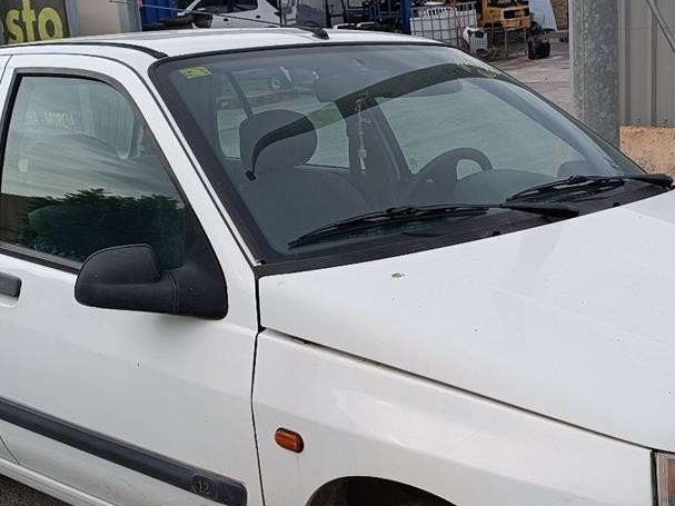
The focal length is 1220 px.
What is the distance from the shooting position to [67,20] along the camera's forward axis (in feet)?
50.6

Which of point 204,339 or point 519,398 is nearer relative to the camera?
point 519,398

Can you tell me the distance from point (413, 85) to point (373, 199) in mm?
705

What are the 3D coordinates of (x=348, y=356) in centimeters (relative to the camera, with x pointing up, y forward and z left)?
(-23, 272, -3)

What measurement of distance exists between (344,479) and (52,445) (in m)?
1.20

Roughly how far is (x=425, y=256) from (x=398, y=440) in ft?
1.82

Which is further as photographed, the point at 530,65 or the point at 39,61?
the point at 530,65

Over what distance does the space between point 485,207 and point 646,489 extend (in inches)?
47.7

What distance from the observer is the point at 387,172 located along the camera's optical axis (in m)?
3.41

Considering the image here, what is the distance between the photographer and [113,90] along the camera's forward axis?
3499mm

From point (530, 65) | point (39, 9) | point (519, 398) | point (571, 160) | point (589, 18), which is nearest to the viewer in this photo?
point (519, 398)

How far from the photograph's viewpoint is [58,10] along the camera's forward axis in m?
15.6

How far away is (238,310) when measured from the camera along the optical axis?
2972mm

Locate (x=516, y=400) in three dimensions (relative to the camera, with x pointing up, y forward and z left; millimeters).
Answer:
(-294, 2391, -356)

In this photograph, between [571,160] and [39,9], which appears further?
[39,9]

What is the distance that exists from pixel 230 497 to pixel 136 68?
1.22 m

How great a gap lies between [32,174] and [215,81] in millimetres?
677

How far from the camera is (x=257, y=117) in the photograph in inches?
133

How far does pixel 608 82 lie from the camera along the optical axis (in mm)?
6331

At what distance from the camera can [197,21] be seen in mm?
20000

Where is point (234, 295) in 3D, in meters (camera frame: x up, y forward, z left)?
(-0.10, 2.98, 0.25)

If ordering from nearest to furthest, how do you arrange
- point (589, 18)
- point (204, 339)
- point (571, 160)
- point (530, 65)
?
point (204, 339) → point (571, 160) → point (589, 18) → point (530, 65)

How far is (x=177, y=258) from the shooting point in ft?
10.5
